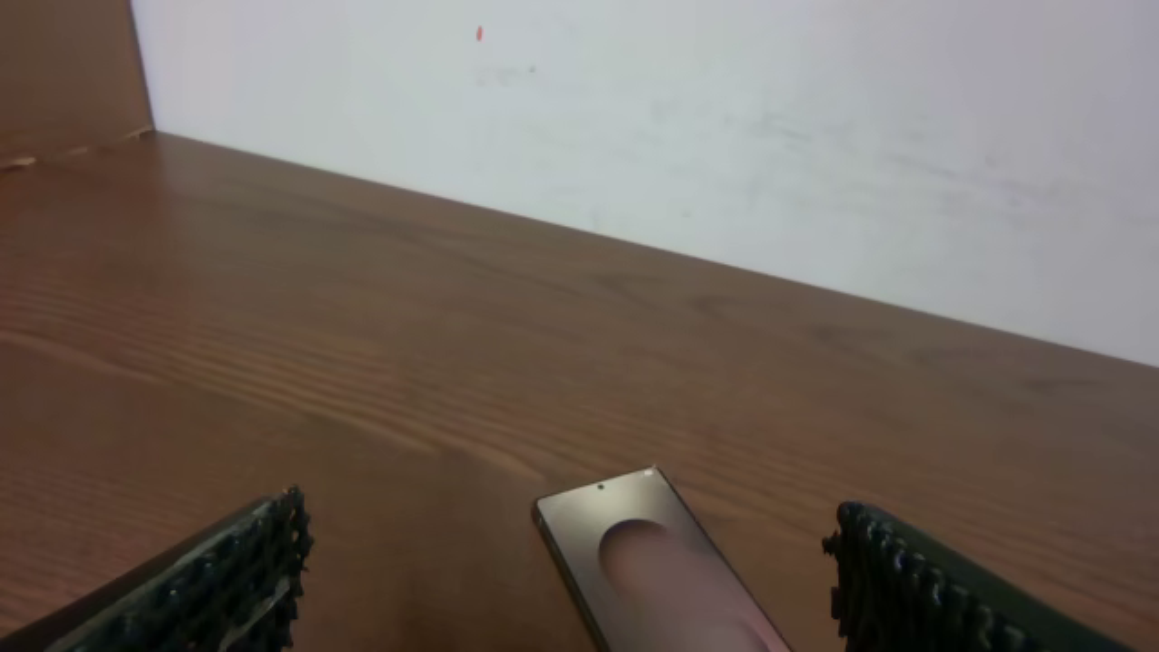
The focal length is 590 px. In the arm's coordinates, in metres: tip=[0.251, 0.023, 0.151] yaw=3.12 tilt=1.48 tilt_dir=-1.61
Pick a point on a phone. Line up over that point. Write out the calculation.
Phone: pixel (661, 596)
Spot straight below the gripper: below the image
Gap right in the image: about 0.070 m
Gap up in the image: about 0.105 m
Image right, in the arm's axes = (cos(yaw), sin(yaw)) = (cos(3.12), sin(3.12)) = (-1.000, 0.022)
Image up, in the arm's axes = (-sin(yaw), cos(yaw)) = (-0.022, -1.000)
Move = gap right * image right + gap up * image up = 0.070 * (-1.000, 0.022) + 0.105 * (-0.022, -1.000) = (-0.072, -0.103) m
Target = tip + move = (0.251, 0.023) + (-0.072, -0.103) = (0.179, -0.080) m
Distance to move = sqrt((-0.072)^2 + (-0.103)^2) = 0.126 m
Lined up already (within 0.02 m)? 0.126 >= 0.02, so no
